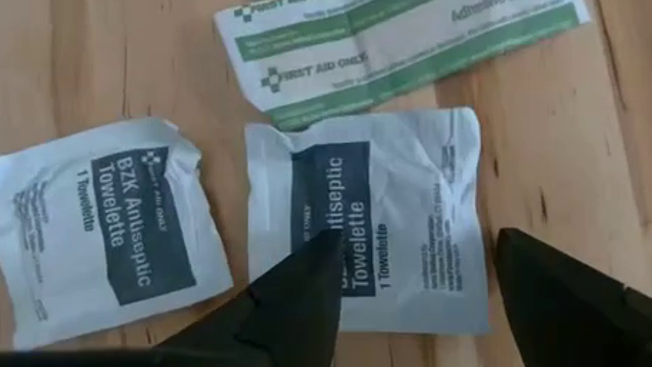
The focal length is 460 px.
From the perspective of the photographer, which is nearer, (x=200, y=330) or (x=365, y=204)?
(x=200, y=330)

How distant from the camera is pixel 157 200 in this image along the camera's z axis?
3.87 inches

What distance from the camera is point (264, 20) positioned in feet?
0.32

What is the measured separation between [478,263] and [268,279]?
0.138 ft

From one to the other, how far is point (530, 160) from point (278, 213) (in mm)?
53

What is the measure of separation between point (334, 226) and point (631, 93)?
0.07 m

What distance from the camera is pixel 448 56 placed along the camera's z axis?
3.72 inches

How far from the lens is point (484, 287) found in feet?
0.30

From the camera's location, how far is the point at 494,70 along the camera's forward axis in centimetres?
9.4

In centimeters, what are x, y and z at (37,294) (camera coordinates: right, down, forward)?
(-5.8, 2.2, 10.2)

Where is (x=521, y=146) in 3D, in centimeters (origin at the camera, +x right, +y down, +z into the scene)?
(4.1, -0.8, 9.3)

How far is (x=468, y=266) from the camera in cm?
9.2

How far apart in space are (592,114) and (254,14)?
0.07m

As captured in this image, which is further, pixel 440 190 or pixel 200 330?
pixel 440 190

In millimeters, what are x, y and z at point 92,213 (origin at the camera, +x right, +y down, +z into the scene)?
(-47, 6, 100)

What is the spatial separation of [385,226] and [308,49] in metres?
0.04

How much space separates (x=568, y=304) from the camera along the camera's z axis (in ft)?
0.23

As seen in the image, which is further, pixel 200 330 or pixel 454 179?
pixel 454 179

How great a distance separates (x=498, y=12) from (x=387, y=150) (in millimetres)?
38

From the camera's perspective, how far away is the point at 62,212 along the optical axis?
0.331 feet

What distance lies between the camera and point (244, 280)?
9.7cm
